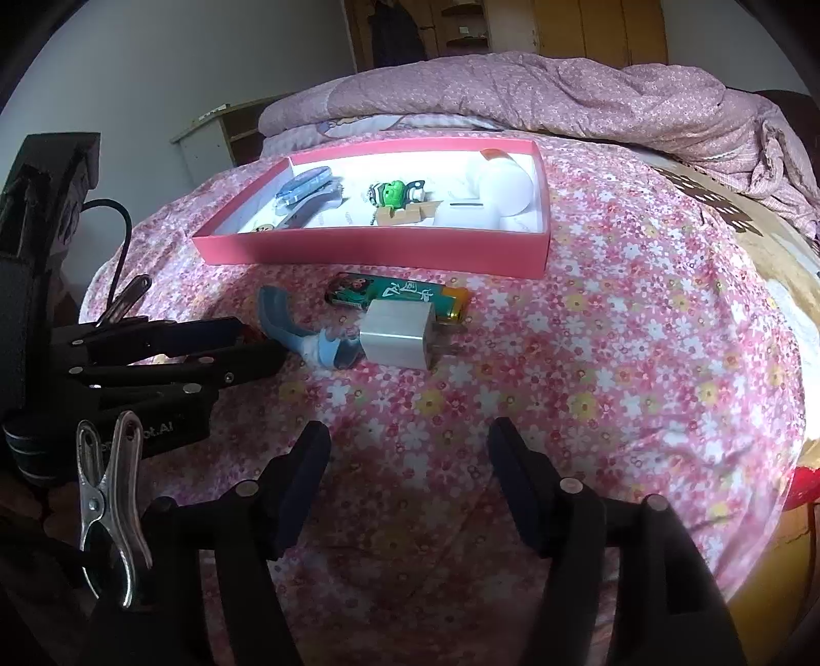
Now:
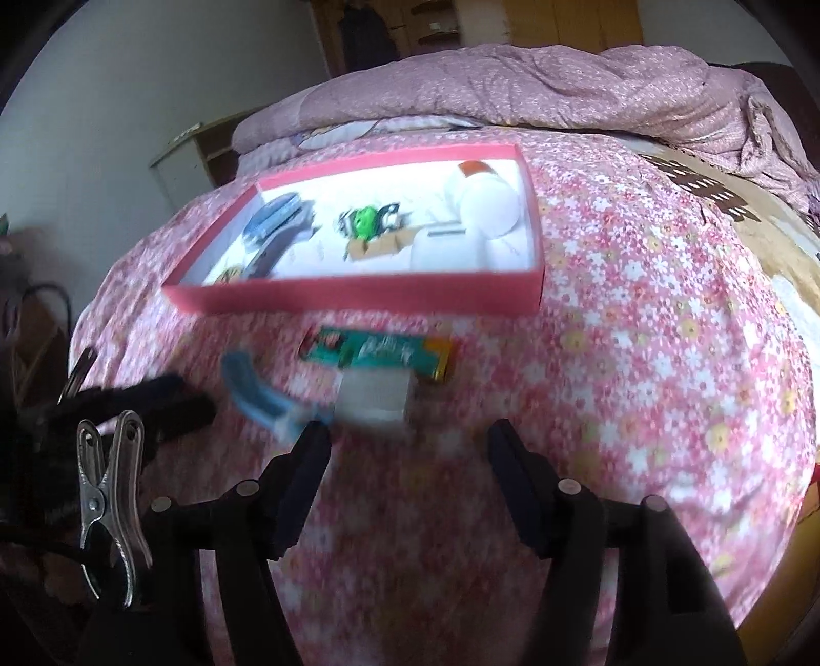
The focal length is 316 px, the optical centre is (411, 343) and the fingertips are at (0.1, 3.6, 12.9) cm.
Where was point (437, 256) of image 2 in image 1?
[458, 222]
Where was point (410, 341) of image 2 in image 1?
[429, 287]
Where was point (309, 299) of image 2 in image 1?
[338, 251]
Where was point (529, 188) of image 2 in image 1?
[542, 180]
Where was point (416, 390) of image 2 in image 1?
[433, 325]
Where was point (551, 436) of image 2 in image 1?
[552, 376]
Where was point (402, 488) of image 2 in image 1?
[413, 411]
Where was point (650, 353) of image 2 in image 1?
[643, 318]
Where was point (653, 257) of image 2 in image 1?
[650, 242]
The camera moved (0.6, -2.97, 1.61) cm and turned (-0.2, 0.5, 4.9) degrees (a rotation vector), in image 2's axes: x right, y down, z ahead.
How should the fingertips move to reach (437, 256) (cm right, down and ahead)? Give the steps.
Same point in image 1: (458, 222)
Lens distortion: too large to triangulate
Estimated depth: about 16.4 cm
Right of the camera = (x - centre x) * depth / focal length = (437 - 411) * 16.4 / 316 = 1.3 cm
Down from the camera = (y - centre y) * depth / focal length = (256 - 343) * 16.4 / 316 = -4.5 cm
From the fingertips = (right, down, depth) - fingertips = (1.3, -4.5, 16.4) - (0.1, 3.6, 12.9) = (1.2, -8.1, 3.5) cm
Between the fingers? no
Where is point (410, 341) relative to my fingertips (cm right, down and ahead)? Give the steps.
Same point in image 1: (429, 287)
Lens distortion: small
With the camera's turn undone = (429, 287) rotated by (0.2, -0.5, -4.9) degrees = (421, 285)
Parallax in y = 285 - 341 = -56 px
Pixels from centre = 285 - 343 = -58 px
Depth = (focal length * move down - pixels from centre * move ahead) / parallax = (316 * (-2.97) - (-58) * 1.61) / (-56) = (-938.52 - (-93.38)) / (-56) = -845.14 / (-56) = 15.1 cm
Right of the camera = (x - centre x) * depth / focal length = (410 - 411) * 15.1 / 316 = 0.0 cm
Down from the camera = (y - centre y) * depth / focal length = (341 - 343) * 15.1 / 316 = -0.1 cm
From the fingertips = (right, down, depth) - fingertips = (0.0, -0.1, 15.1) - (0.1, 3.6, 12.9) = (-0.1, -3.7, 2.2) cm
Between the fingers? no
